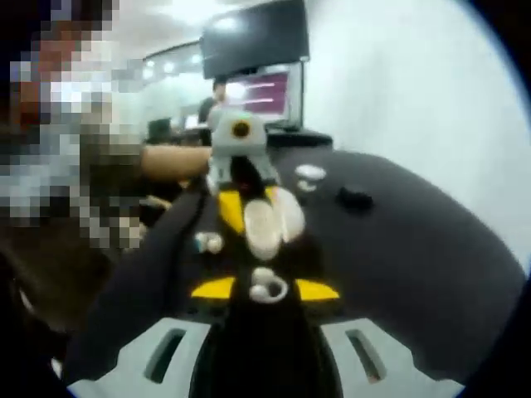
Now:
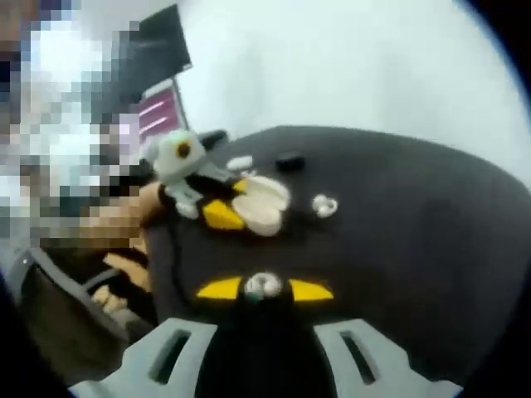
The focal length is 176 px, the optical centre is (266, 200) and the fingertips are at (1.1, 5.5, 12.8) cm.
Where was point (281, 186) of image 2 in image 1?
[302, 215]
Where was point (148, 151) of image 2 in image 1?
[213, 116]
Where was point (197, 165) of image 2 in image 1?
[249, 150]
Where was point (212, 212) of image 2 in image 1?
[224, 201]
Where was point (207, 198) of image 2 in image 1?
[231, 185]
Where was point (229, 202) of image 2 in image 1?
[245, 201]
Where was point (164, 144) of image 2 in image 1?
[226, 115]
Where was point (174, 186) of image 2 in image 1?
[217, 158]
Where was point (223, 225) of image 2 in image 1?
[228, 218]
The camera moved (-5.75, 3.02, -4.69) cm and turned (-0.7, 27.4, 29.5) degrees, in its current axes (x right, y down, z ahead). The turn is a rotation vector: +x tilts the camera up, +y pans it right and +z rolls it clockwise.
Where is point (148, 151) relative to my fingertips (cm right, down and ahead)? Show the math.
Match in image 1: (213, 116)
Lens distortion: too large to triangulate
Depth by eye: about 21.1 cm
Right of the camera: about -17.7 cm
Down from the camera: about -7.4 cm
From the fingertips = (right, down, depth) - fingertips = (-17.7, -7.4, 21.1) - (1.1, 5.5, 12.8) = (-18.8, -12.9, 8.3) cm
Between the fingers? no
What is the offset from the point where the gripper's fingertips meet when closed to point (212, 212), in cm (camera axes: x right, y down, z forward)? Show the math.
Match in image 1: (224, 201)
Lens distortion: small
Corrected for the turn = (224, 201) rotated by (0.7, -27.4, -29.5) degrees = (127, 250)
Disparity in x = 127 - 212 = -85 px
Pixels from centre = 127 - 266 = -139 px
Depth = (focal length * move right - pixels from centre * move ahead) / disparity = (176 * (-5.75) - (-139) * (-4.69)) / (-85) = (-1012 - 651.91) / (-85) = -1663.91 / (-85) = 19.6 cm
Right of the camera: about -6.2 cm
Down from the camera: about 1.3 cm
From the fingertips = (right, down, depth) - fingertips = (-6.2, 1.3, 19.6) - (1.1, 5.5, 12.8) = (-7.3, -4.2, 6.8) cm
Between the fingers? no
